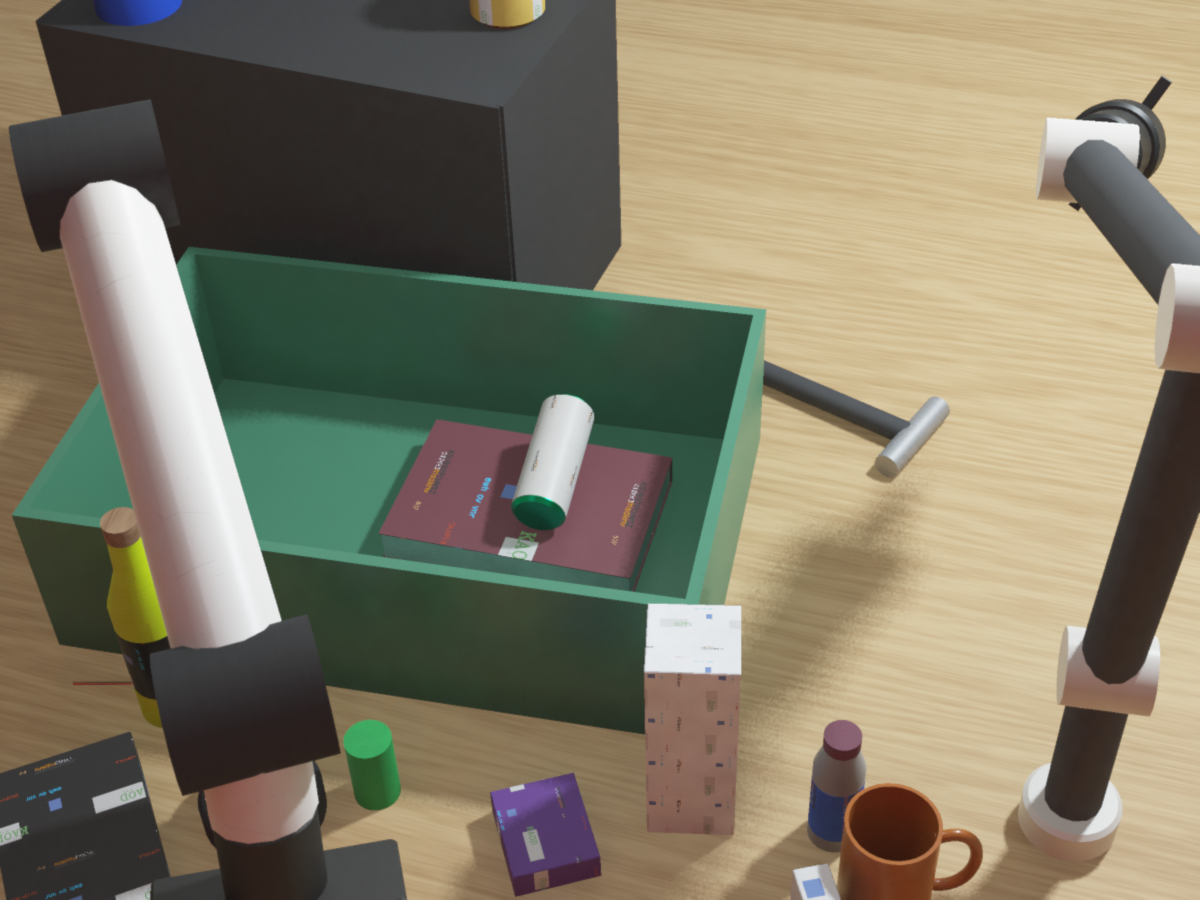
### Between the box at [545, 834] and the can at [553, 462], which is further from where the shot was taken?
The can is more distant.

### For this photo, is the book at [485, 530] or the cylinder at [372, 764] closer to the camera?
The cylinder is nearer the lens.

### Can you tell how far pixel [692, 430] is from the camera?
Around 177 cm.

### Seen from the camera, which is farther off, pixel [421, 614] or pixel [497, 390]?
Pixel [497, 390] is the more distant one.

